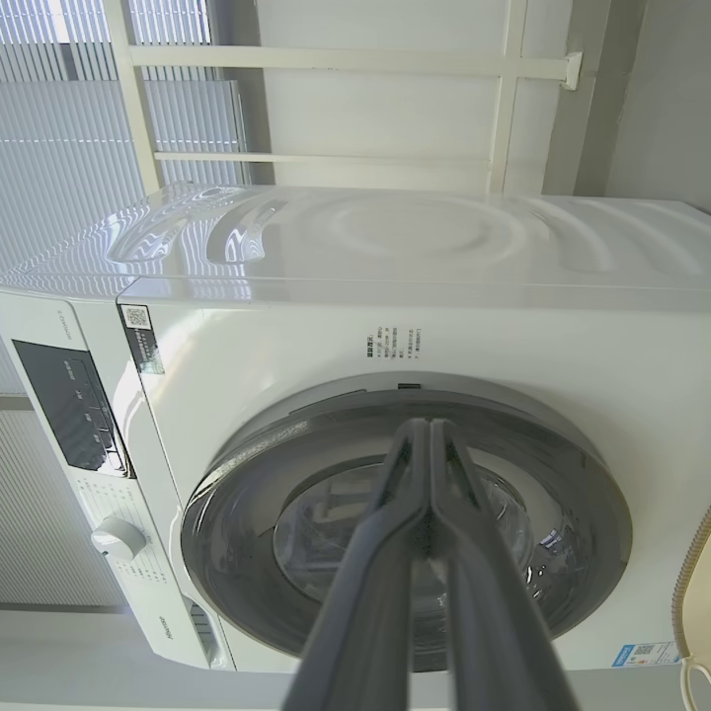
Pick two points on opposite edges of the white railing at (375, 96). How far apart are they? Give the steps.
Physical size ≈ 79.1 cm
Edges: (122, 96), (514, 96)
Apparent size = 514 − 122 = 392 px
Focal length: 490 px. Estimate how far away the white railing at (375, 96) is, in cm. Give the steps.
Depth = focal length × physical size / apparent size = 490 × 79.1 / 392 = 98.9 cm
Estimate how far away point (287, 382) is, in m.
0.437
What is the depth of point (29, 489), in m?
1.479
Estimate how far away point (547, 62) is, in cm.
101.1
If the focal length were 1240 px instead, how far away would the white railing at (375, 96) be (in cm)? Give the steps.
Depth = focal length × physical size / apparent size = 1240 × 79.1 / 392 = 250.2 cm
